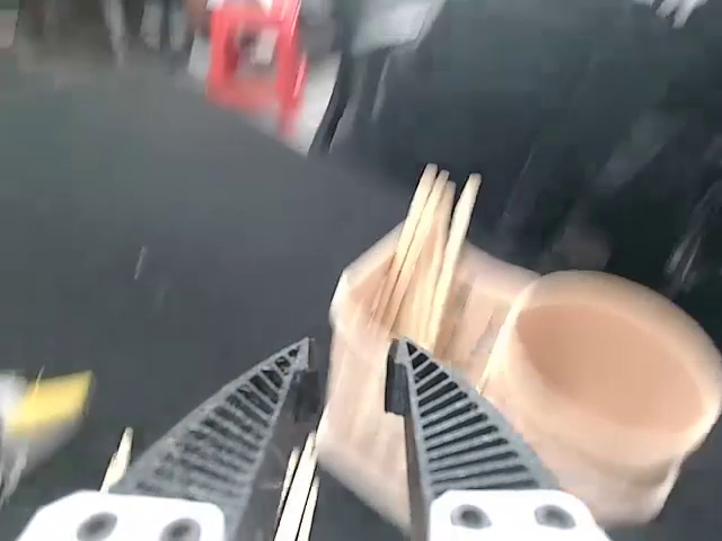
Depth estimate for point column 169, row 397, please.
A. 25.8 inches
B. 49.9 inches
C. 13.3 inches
C.
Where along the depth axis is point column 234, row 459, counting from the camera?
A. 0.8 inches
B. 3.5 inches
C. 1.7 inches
B.
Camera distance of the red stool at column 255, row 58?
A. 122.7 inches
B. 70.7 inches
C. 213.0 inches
B.
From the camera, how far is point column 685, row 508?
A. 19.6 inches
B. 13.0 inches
B.
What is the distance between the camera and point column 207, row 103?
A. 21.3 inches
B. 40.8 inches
A.
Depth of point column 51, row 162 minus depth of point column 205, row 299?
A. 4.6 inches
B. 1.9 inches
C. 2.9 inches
C.
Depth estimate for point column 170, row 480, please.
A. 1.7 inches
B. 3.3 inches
B.
